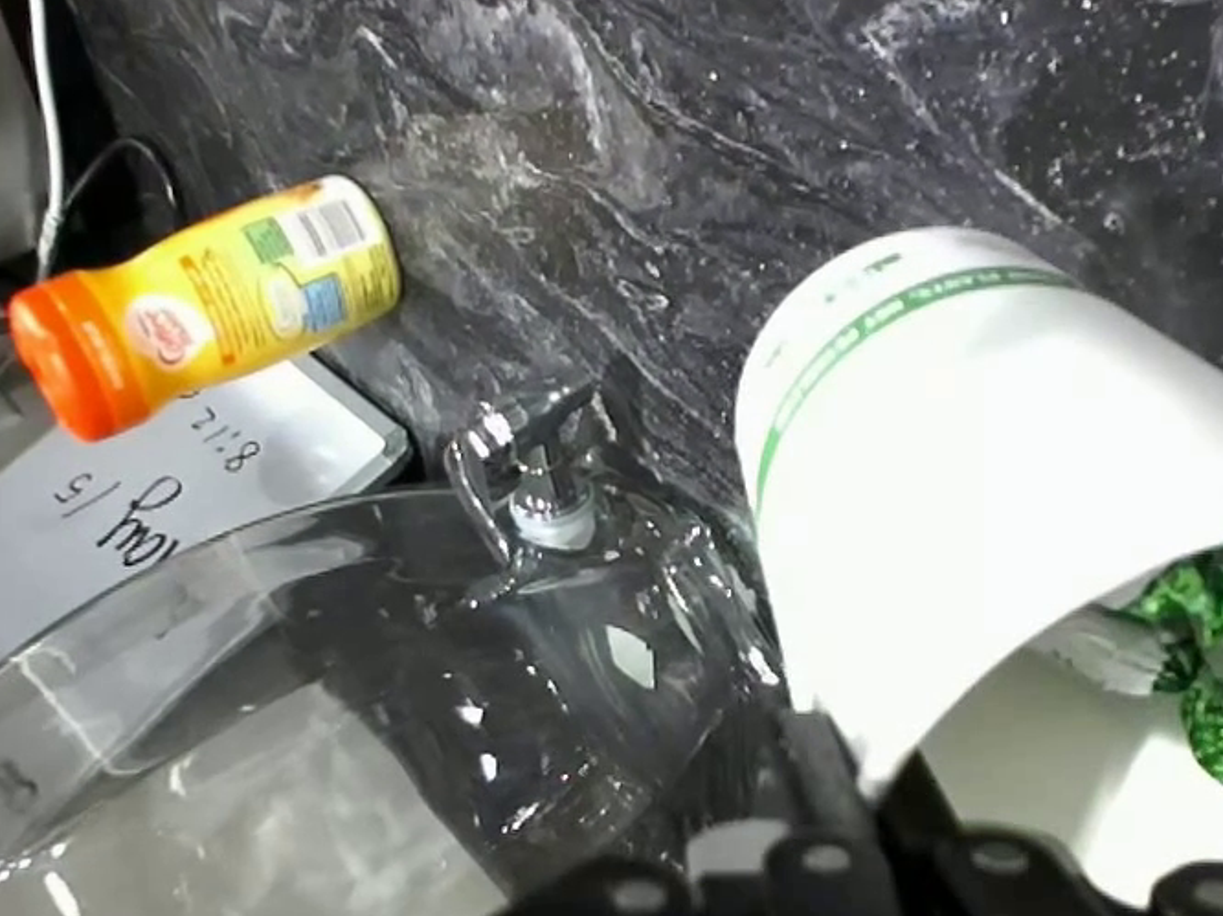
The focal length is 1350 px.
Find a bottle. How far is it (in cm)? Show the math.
Location: (258, 283)
Edge pixels: (33, 377), (383, 227)
Apparent size = √((383 - 33)² + (377 - 227)²) = 381 px
True size ≈ 17.4 cm
Distance = focal length × true size / apparent size = 1350 × 17.4 / 381 = 61.7 cm
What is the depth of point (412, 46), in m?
0.527
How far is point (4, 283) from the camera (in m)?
1.012
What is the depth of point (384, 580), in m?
0.497
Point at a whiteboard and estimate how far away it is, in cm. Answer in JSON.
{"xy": [274, 443], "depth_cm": 79.4}
